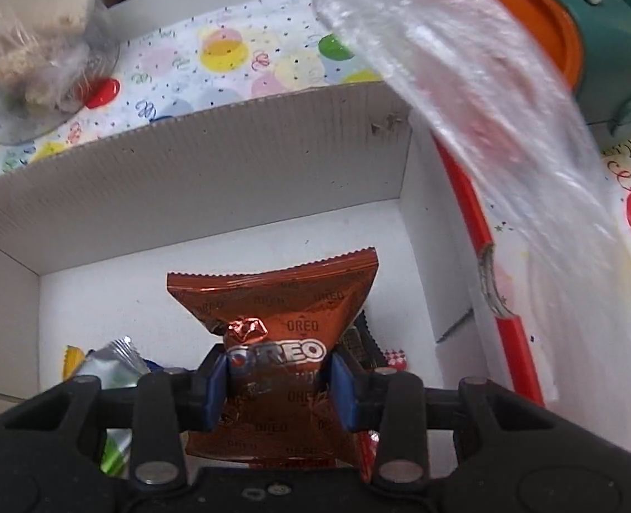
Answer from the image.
i need the depth for point (542, 400) Answer: 12.0 centimetres
How far apart are point (609, 390) and point (283, 336) in real space, point to point? Answer: 10.0 centimetres
Estimate the distance from the camera to point (254, 313). Answer: 14.0 centimetres
Is point (609, 390) less than 5 centimetres from the camera? True or false? Answer: false
What depth would a depth sensor at the camera report for point (575, 378)? Answer: 8.9 centimetres
